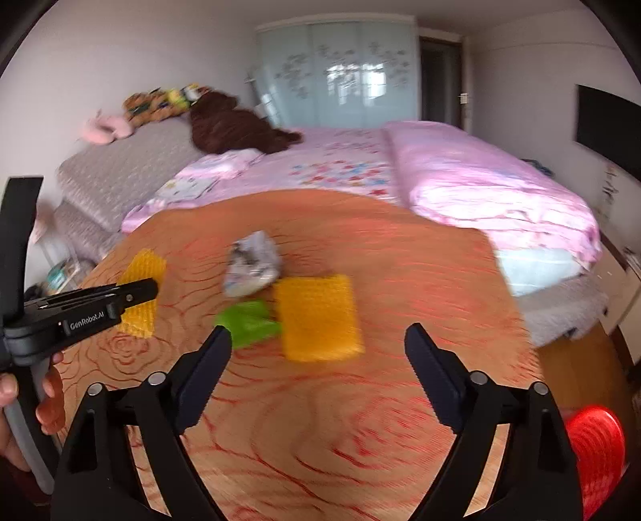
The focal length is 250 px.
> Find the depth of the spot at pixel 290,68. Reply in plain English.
The depth of the spot at pixel 290,68 is 105.9 inches.
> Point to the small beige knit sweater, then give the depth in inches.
I can't tell, because I don't see any small beige knit sweater.
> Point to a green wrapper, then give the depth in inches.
246,322, 7.4 inches
